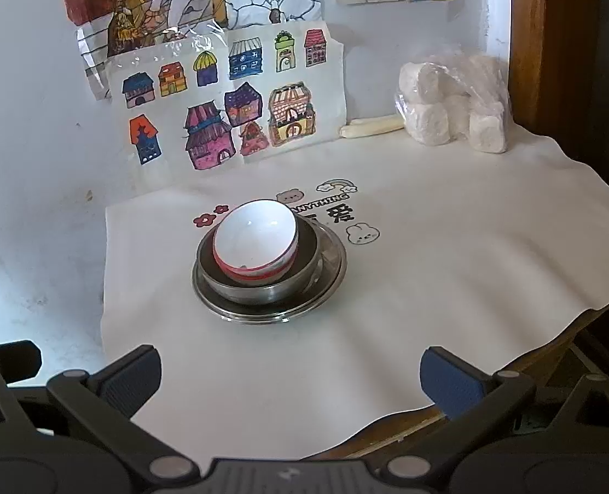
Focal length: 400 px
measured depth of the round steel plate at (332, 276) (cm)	39.9
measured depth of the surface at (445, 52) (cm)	59.8
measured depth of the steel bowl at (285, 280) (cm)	37.1
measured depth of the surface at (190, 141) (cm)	61.5
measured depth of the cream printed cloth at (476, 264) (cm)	43.4
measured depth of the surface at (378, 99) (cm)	69.4
